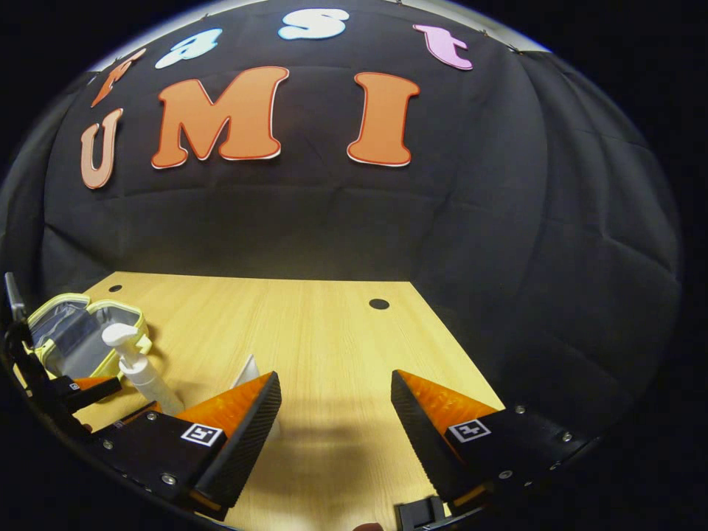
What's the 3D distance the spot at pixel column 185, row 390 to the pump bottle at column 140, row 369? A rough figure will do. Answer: 0.14 metres
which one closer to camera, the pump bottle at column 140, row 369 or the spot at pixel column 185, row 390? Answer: the pump bottle at column 140, row 369
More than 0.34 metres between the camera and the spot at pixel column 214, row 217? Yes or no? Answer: yes
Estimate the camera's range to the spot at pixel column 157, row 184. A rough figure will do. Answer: 0.45 metres
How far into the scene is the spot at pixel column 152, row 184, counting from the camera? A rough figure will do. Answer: 0.44 metres
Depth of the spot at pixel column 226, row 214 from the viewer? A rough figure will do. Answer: 0.55 metres
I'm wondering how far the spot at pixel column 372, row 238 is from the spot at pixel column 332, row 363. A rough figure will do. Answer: 0.40 metres
